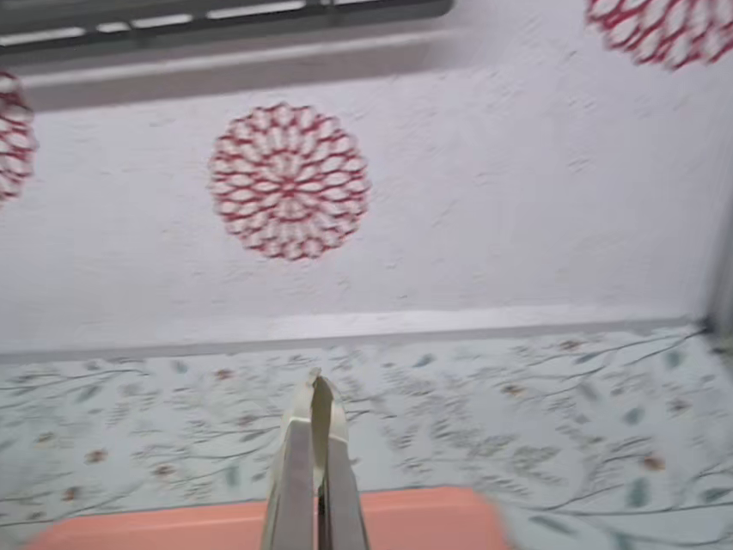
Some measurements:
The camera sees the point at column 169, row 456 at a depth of 0.513m.
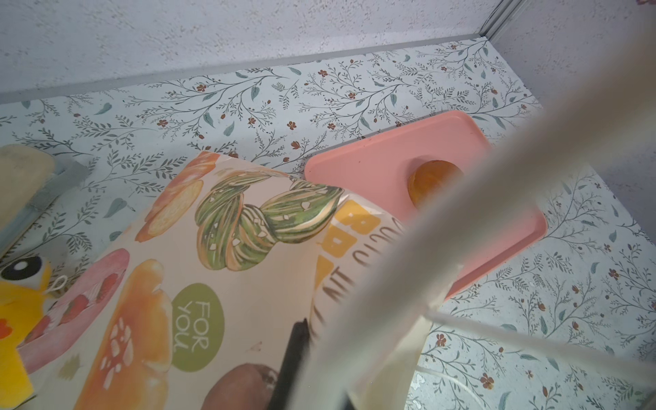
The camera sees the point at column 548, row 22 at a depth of 0.550m.
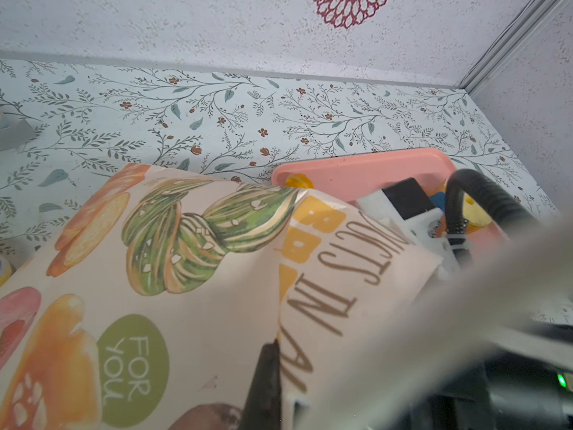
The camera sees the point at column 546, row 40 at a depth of 0.618m.
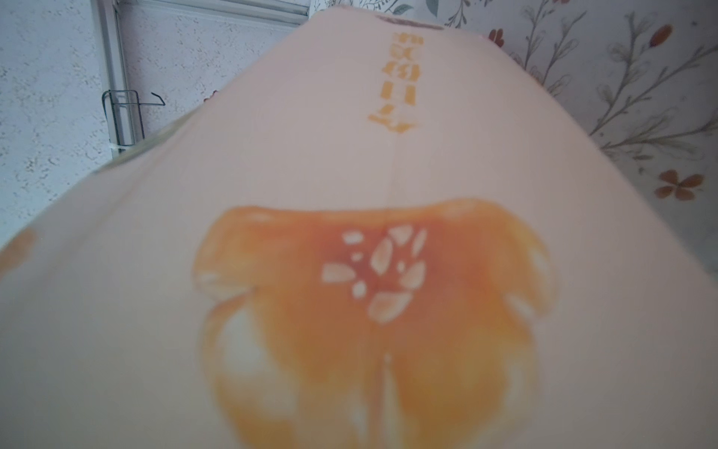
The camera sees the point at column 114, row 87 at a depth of 0.433m.
